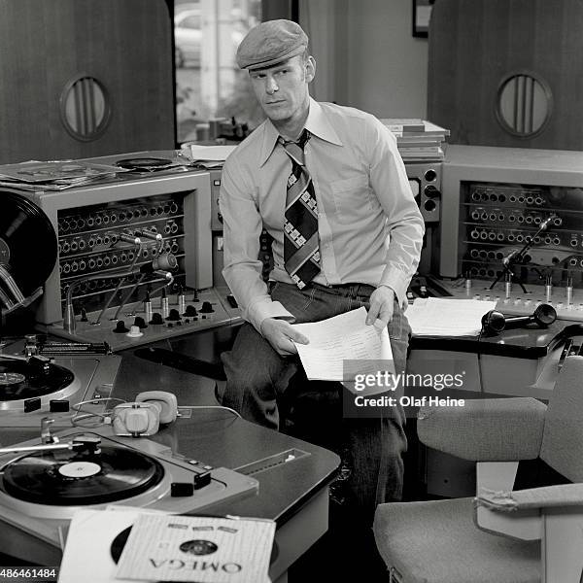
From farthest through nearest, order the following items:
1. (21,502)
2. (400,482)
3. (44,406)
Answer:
(400,482), (44,406), (21,502)

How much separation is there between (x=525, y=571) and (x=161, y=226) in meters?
1.67

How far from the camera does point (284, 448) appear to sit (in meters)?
1.95

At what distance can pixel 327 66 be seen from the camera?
19.0ft

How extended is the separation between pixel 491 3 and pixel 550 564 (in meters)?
3.76

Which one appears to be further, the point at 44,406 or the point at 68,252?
the point at 68,252

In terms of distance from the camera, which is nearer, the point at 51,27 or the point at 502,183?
the point at 502,183

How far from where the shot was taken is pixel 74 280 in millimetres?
2923

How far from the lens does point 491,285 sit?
3.21 meters

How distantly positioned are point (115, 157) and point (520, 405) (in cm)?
177

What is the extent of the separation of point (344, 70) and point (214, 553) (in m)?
4.70

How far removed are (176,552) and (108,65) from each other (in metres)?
3.81

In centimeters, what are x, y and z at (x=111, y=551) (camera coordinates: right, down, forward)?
(-26, 38, 148)

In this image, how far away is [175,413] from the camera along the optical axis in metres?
2.07

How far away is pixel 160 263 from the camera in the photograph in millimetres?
2968

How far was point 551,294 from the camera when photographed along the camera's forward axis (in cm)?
309

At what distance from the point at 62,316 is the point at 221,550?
4.98 ft

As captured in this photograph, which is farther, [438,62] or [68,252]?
[438,62]

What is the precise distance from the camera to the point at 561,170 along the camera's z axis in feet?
10.2

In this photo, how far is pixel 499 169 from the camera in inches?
125

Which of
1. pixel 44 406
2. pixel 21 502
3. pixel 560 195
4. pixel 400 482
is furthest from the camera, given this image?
pixel 560 195

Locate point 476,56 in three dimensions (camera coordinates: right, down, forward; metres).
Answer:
(0.93, -1.18, 5.08)

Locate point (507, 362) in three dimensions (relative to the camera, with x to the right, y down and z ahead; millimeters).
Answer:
(570, 188, 2660)
